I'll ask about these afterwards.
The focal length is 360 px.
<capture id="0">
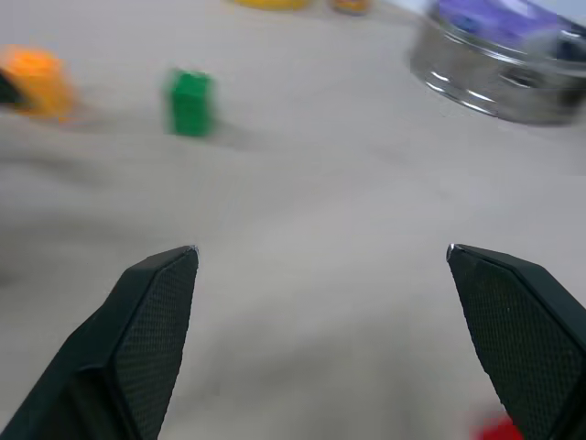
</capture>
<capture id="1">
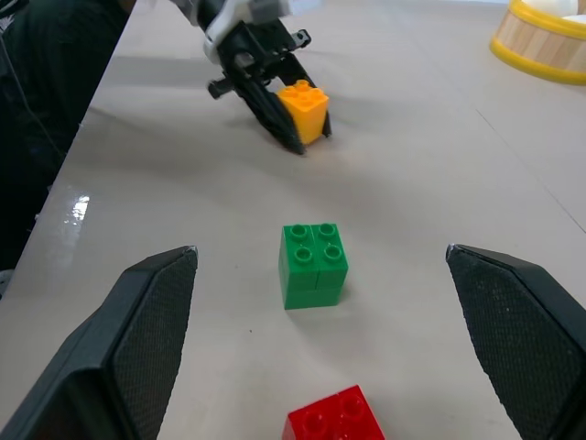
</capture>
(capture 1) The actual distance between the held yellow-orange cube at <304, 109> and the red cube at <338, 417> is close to 21 centimetres.
